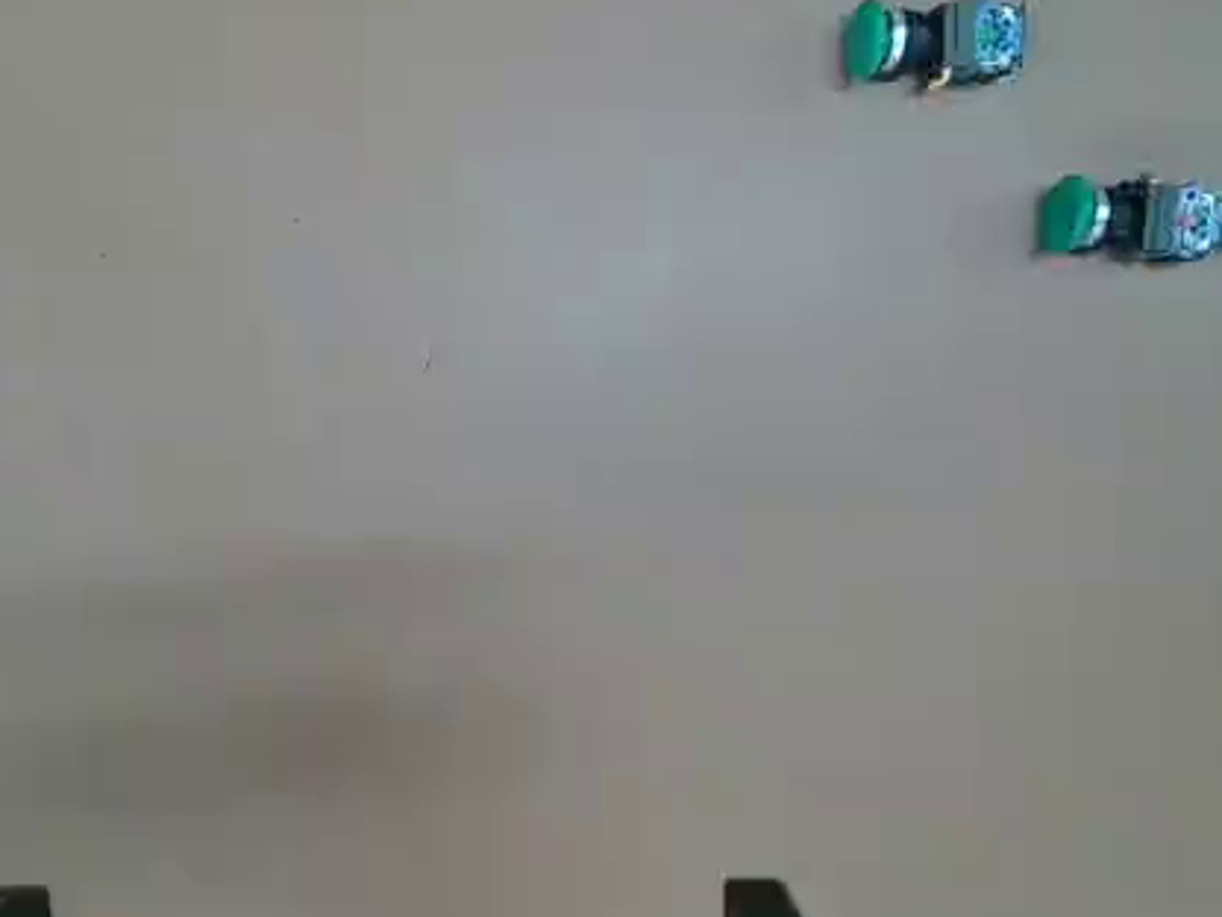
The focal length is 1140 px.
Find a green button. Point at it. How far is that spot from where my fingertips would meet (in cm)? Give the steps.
Where the fingertips would meet: at (399, 889), depth ≈ 15.6 cm
Green button: at (865, 30), depth ≈ 54.6 cm
Forward = object depth - fingertip depth = 54.6 - 15.6 = 39.0 cm
Right of the fingertips ≈ 20.3 cm
Down from the fingertips ≈ -27.6 cm
Total distance = √(forward² + right² + down²) = √(39.0² + 20.3² + (-27.6)²) = 51.9 cm
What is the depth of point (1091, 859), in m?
0.612
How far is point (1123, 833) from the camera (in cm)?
61.1
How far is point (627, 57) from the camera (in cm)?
57.3
